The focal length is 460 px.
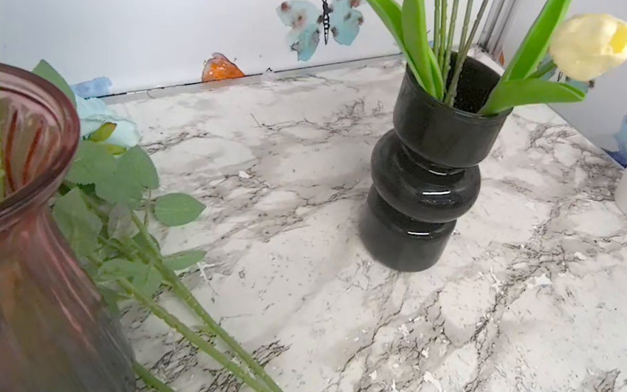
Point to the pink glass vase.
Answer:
[4,306]

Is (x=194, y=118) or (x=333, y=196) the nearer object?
(x=333, y=196)

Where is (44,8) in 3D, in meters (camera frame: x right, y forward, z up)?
(-0.256, 0.491, 0.174)

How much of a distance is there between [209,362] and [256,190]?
0.170 m

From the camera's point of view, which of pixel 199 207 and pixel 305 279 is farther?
pixel 199 207

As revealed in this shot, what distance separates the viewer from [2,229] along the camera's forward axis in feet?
0.597

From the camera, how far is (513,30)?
79.6cm

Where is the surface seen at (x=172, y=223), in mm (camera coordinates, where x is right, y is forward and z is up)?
(-120, 443, -21)

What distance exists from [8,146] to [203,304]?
208 mm

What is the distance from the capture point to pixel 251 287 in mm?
417

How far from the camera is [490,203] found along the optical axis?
1.730ft

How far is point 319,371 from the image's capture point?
0.375 m

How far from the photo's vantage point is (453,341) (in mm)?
404

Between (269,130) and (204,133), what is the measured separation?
2.79 inches

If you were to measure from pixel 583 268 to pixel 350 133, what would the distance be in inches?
12.30

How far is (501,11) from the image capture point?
790 millimetres

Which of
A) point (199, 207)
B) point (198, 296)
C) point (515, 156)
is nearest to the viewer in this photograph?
point (198, 296)

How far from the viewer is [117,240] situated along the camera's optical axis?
411 millimetres
